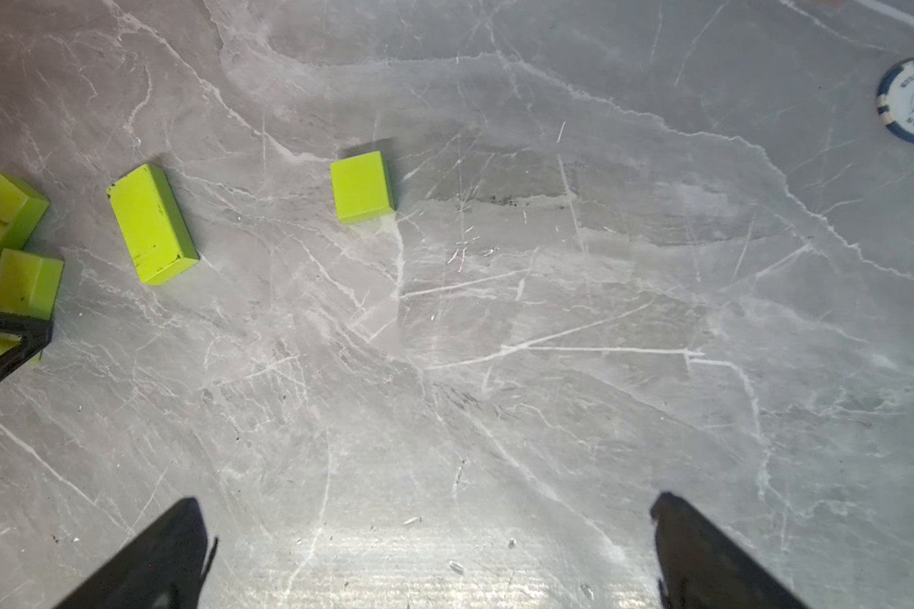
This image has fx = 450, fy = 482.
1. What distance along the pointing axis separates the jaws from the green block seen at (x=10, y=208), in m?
Approx. 0.199 m.
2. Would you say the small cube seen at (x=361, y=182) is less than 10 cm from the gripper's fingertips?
No
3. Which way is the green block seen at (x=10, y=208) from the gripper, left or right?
Left, I think.
